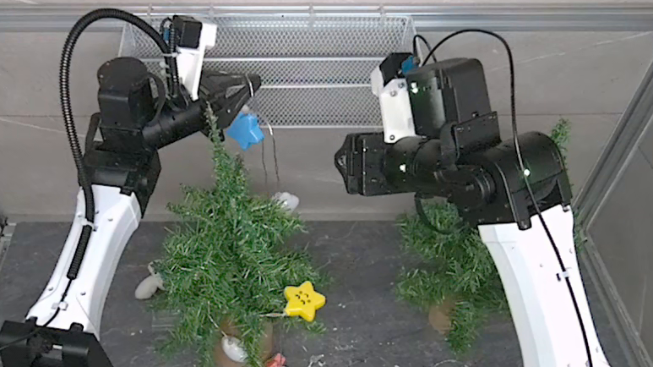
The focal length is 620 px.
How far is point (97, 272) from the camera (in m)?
0.634
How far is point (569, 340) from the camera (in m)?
0.532
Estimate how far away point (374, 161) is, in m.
0.662
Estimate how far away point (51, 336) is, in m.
0.605
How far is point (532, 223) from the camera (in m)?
0.511
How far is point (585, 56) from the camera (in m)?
1.013
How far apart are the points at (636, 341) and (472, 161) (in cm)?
81.7
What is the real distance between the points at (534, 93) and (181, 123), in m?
0.647
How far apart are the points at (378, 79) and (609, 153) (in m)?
0.698
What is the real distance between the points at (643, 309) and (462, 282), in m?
0.484
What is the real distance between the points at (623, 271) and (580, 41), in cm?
47.1
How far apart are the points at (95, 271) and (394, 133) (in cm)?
35.0
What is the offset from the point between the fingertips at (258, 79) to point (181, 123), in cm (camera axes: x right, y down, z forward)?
-9.6, 7.2, -6.0
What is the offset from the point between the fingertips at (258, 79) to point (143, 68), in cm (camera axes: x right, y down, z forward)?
-13.0, 2.8, -12.8
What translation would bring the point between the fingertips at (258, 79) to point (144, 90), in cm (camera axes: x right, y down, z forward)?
-12.9, 5.1, -12.3
